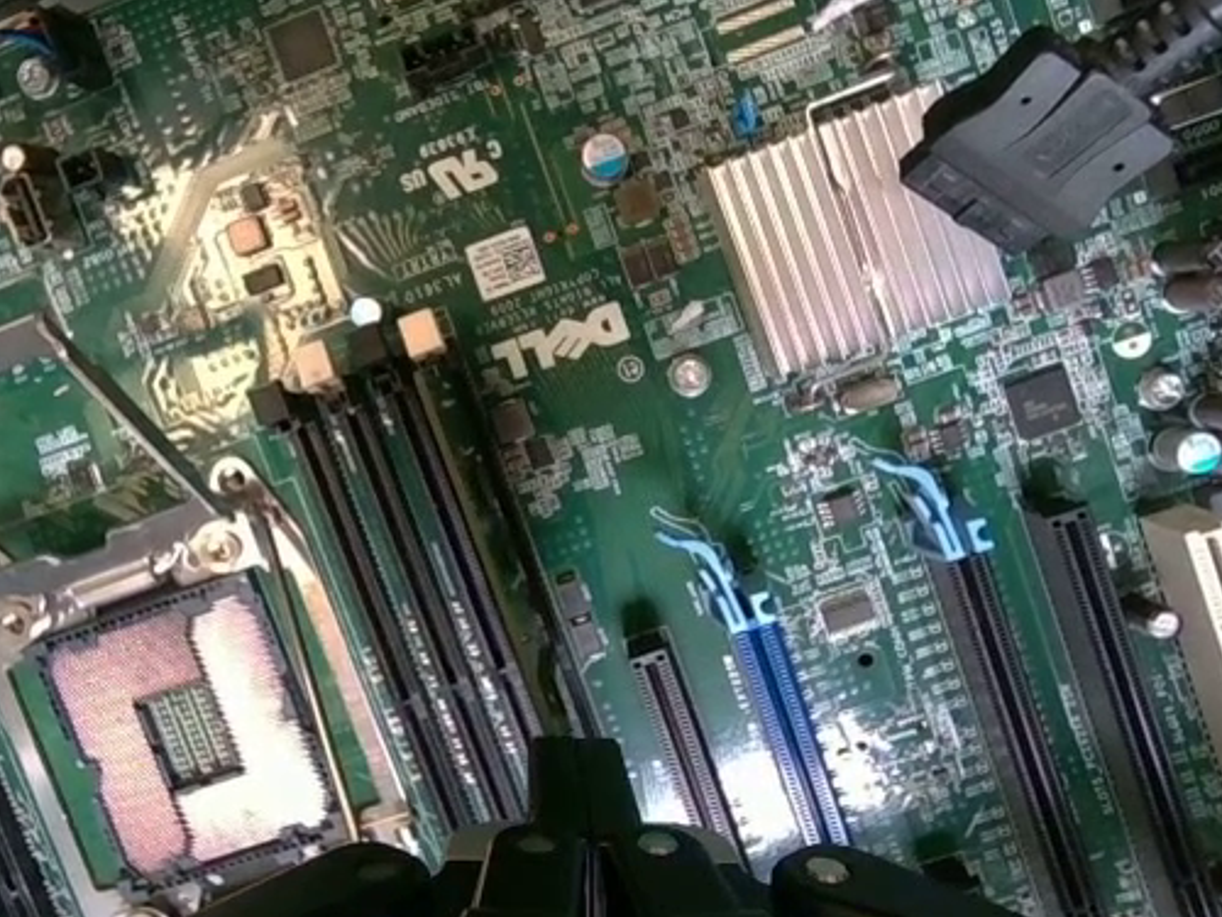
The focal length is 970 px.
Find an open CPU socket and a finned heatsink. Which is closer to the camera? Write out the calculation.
Open CPU socket: at (184, 729), depth ≈ 20.1 cm
Finned heatsink: at (822, 238), depth ≈ 17.5 cm
Comparison: 17.5 < 20.1
Closer to the camera: finned heatsink
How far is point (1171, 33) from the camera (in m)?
0.104
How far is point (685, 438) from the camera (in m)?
0.190
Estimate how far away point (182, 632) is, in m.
0.198
